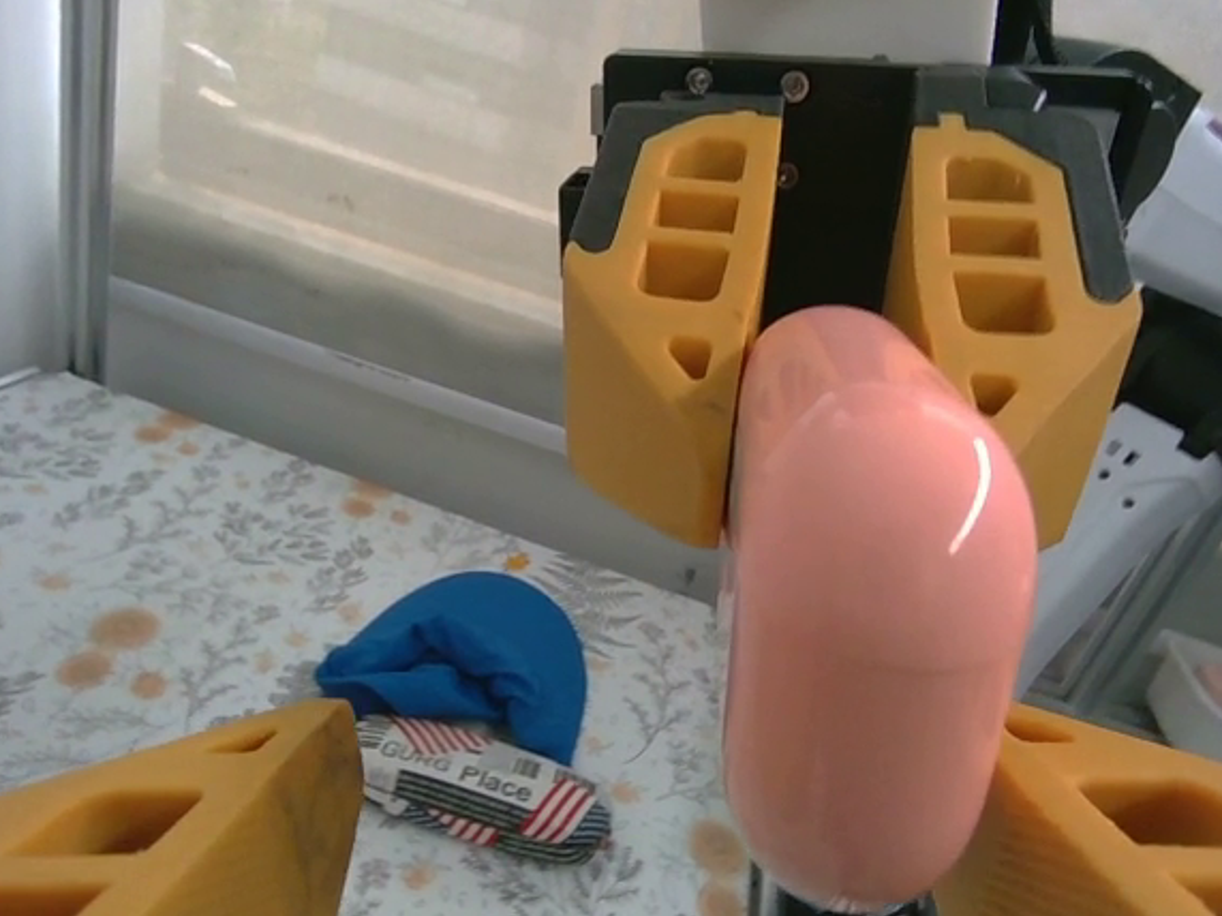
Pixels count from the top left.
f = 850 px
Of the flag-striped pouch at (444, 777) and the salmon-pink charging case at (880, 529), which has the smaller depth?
salmon-pink charging case

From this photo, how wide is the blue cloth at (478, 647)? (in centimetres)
15.6

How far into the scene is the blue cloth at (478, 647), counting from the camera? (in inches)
21.3

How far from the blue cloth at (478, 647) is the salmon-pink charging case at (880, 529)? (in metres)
0.515

